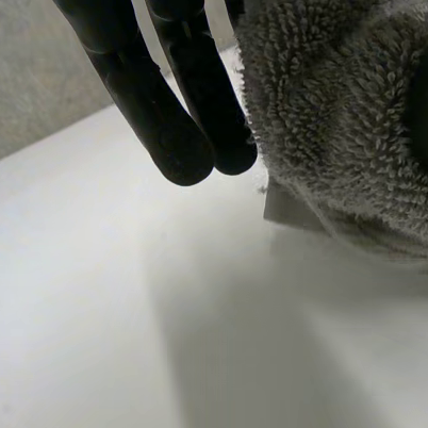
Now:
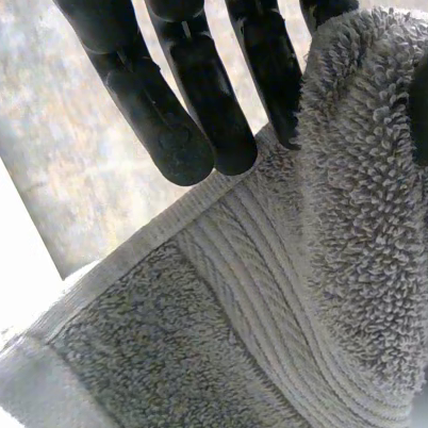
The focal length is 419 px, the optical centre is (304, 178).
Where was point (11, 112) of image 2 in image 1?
out of view
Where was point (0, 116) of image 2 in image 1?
out of view
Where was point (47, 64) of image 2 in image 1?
out of view
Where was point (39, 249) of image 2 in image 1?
out of view
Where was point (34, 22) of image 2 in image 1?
out of view
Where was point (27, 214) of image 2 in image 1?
out of view
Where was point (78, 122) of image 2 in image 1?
out of view
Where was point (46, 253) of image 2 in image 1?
out of view
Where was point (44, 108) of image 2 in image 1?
out of view
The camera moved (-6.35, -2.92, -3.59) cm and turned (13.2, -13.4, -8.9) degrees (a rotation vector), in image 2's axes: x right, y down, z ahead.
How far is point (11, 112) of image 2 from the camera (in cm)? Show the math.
Same point in image 1: out of view, so can't triangulate
Depth by eye ~ 56.6 cm
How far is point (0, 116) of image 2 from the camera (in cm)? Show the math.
Same point in image 1: out of view, so can't triangulate
Depth by eye ~ 56.5 cm
